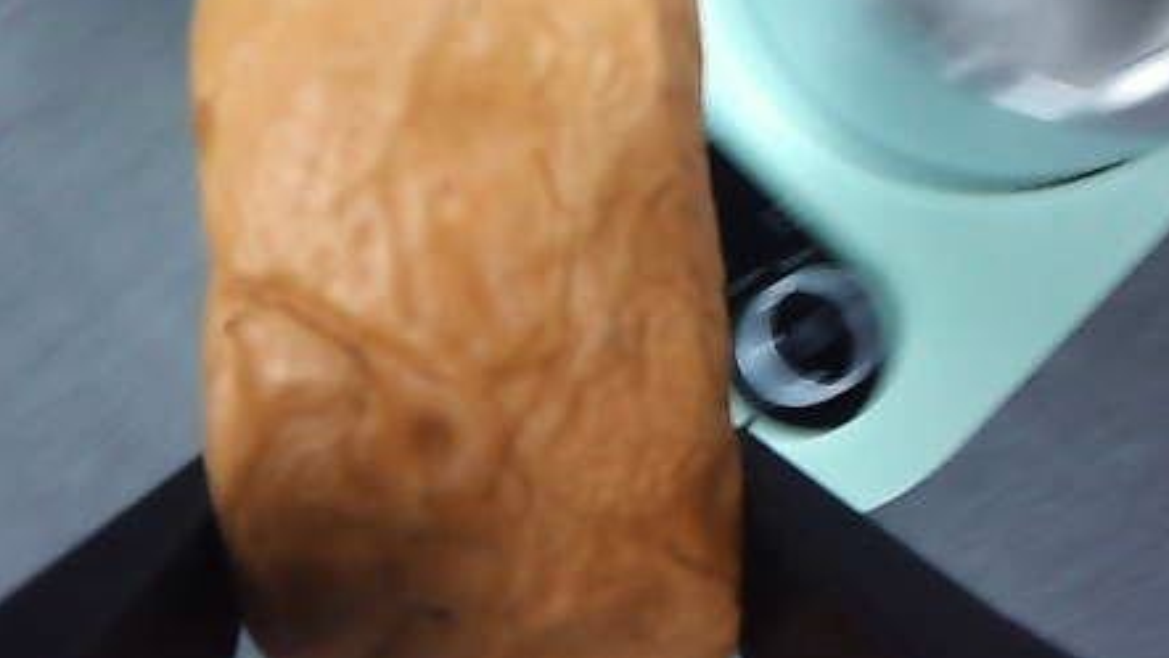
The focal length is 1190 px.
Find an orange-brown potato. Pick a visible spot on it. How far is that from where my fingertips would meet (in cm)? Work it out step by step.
Where the fingertips would meet: at (490, 472), depth ≈ 12.3 cm
Orange-brown potato: at (461, 270), depth ≈ 9.5 cm
Forward = object depth − fingertip depth = 9.5 − 12.3 = -2.8 cm
Right of the fingertips ≈ -0.3 cm
Down from the fingertips ≈ -2.3 cm
Distance = √(forward² + right² + down²) = √((-2.8)² + (-0.3)² + (-2.3)²) = 3.6 cm
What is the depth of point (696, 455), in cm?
9.9
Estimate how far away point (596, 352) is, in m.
0.096
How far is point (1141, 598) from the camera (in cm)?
36.8
